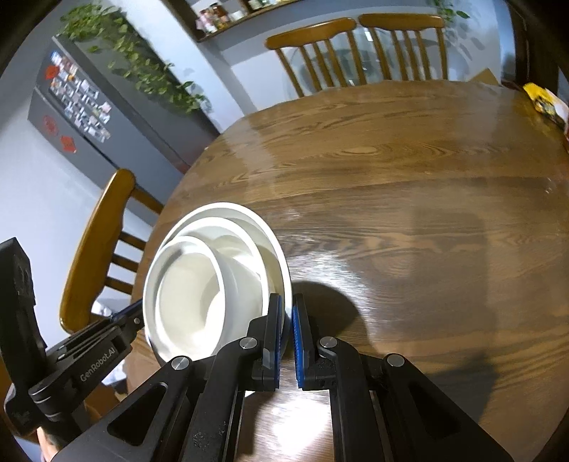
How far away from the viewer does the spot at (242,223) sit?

Approx. 144 millimeters.

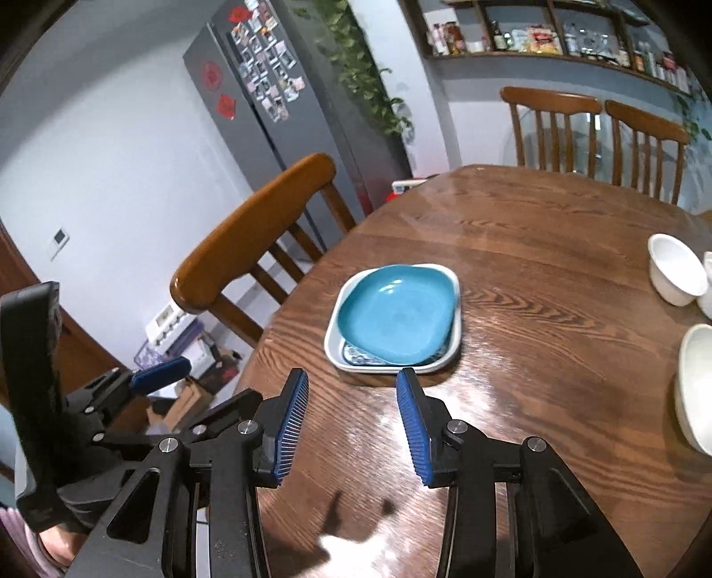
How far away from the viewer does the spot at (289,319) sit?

Approx. 394 millimeters.

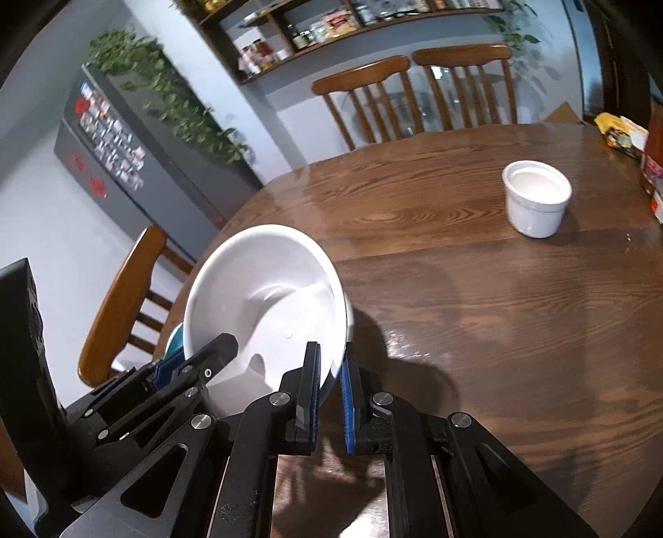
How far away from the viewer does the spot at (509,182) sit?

Approx. 219 millimeters.

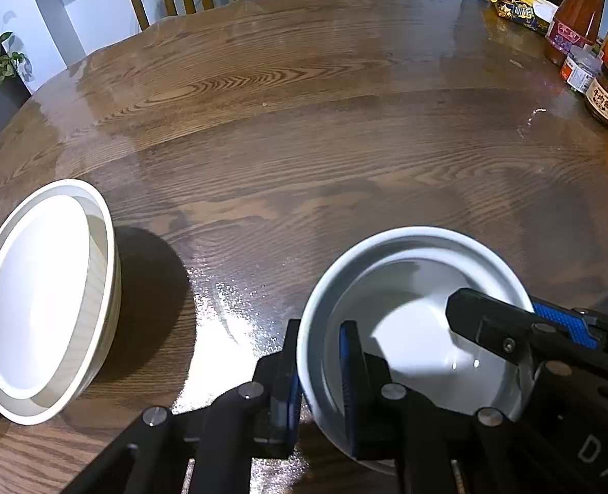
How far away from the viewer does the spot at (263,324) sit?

Approx. 161 millimeters.

